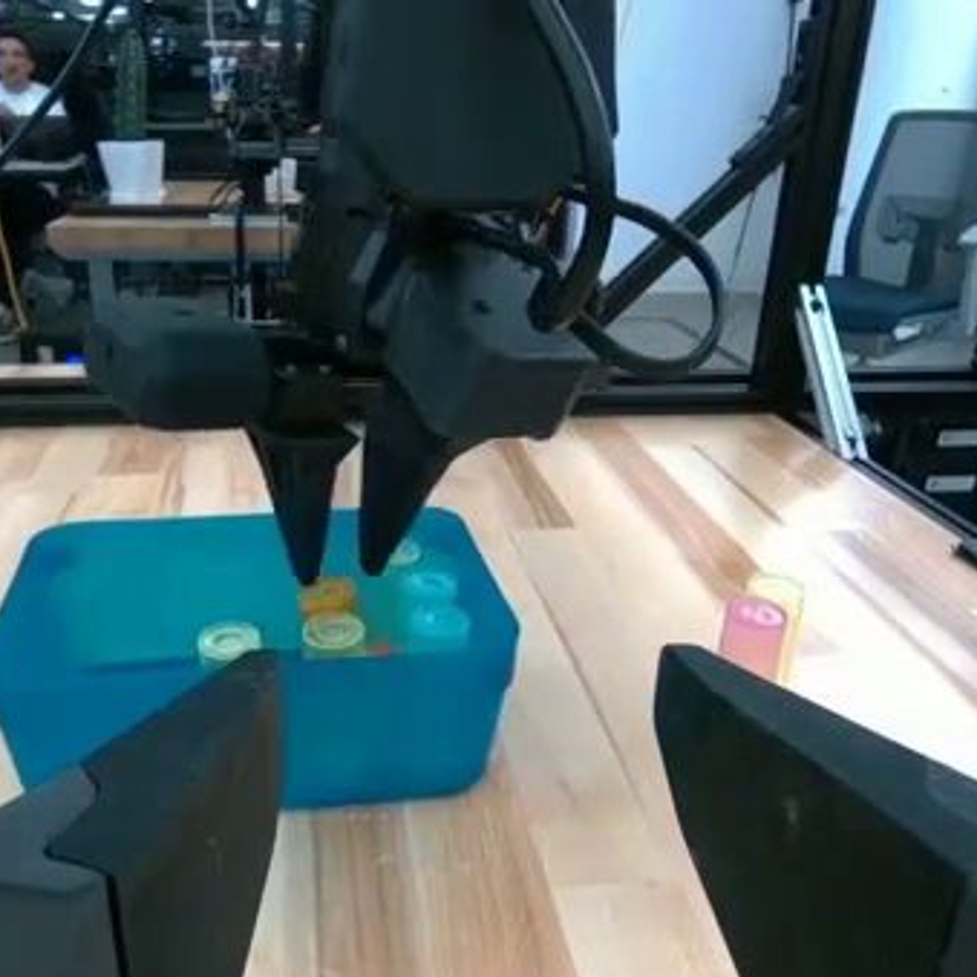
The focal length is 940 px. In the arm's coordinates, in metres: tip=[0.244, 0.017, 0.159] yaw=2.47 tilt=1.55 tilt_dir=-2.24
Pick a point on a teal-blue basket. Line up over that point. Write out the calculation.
Teal-blue basket: at (361, 727)
Going straight down, the gripper lands: below the image
Error right in the image ≈ -0.022 m
Error up in the image ≈ 0.180 m
Image right, in the arm's axes = (cos(yaw), sin(yaw)) = (cos(2.47), sin(2.47)) = (-0.783, 0.622)
Image up, in the arm's axes = (-sin(yaw), cos(yaw)) = (-0.622, -0.783)
Move = error right × image right + error up × image up = -0.022 × (-0.783, 0.622) + 0.180 × (-0.622, -0.783) = (-0.095, -0.155) m
Goal = tip + move = (0.244, 0.017) + (-0.095, -0.155) = (0.149, -0.138) m
Distance to move = √((-0.095)² + (-0.155)²) = 0.182 m
Lined up before moving (within 0.02 m)? 0.182 ≥ 0.02, so no
